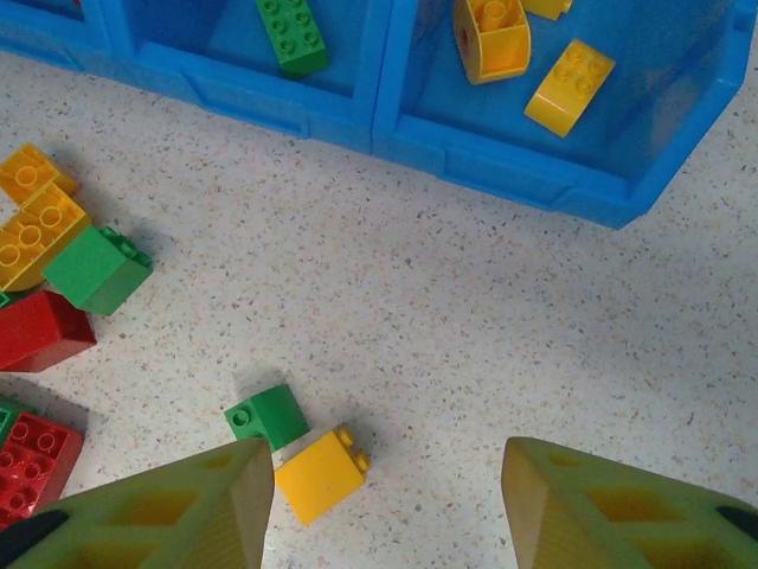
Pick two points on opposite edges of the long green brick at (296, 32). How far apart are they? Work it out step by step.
True span ~ 3.2 cm
Edges: (270, 42), (316, 25)
Apparent span = sqrt((316 - 270)**2 + (42 - 25)**2) = 49 px
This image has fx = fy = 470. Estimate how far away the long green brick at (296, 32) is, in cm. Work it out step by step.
Distance from the camera = focal length * true span / apparent span = 470 * 3.2 / 49 = 30.7 cm
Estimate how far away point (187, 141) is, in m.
0.308
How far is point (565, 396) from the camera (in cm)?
27.4
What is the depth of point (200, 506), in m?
0.065
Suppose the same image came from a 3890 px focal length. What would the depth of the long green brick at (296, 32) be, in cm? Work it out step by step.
Distance from the camera = focal length * true span / apparent span = 3890 * 3.2 / 49 = 254.0 cm
